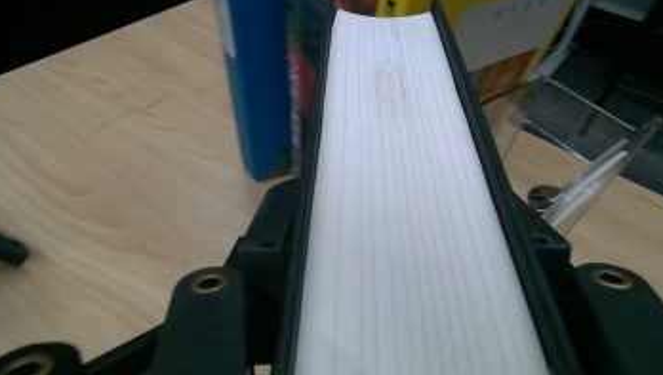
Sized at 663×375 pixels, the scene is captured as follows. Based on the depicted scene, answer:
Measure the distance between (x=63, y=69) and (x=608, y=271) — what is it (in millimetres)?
555

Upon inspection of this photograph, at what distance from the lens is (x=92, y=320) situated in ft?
0.958

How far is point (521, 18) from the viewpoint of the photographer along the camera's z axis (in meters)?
0.227

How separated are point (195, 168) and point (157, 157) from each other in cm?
4.0

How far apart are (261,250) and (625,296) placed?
5.7 centimetres

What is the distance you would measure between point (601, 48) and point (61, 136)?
2.110 metres

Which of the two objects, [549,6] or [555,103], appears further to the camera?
[555,103]

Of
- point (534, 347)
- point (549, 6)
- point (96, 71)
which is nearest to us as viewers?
point (534, 347)

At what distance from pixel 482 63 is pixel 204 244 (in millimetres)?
243

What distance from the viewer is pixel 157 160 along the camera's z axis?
391mm

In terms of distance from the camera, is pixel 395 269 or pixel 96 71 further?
pixel 96 71

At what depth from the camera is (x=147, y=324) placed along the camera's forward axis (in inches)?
11.47

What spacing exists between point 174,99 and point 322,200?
1.355 ft

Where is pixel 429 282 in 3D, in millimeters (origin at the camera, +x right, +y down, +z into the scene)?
(16, 16, 69)

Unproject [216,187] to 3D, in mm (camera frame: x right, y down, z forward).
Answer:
(-102, 0, 373)

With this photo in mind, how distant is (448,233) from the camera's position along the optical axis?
0.250ft

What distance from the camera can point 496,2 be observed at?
0.676 feet

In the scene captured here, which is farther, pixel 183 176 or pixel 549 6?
pixel 183 176

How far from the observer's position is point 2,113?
1.385 feet

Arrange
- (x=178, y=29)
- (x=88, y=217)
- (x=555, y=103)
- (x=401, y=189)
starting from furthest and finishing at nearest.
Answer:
(x=178, y=29)
(x=88, y=217)
(x=555, y=103)
(x=401, y=189)

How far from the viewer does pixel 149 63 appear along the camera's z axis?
19.22 inches

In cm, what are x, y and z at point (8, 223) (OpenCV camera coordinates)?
(-25.6, 2.9, 34.0)

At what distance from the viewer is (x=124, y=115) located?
0.430 meters
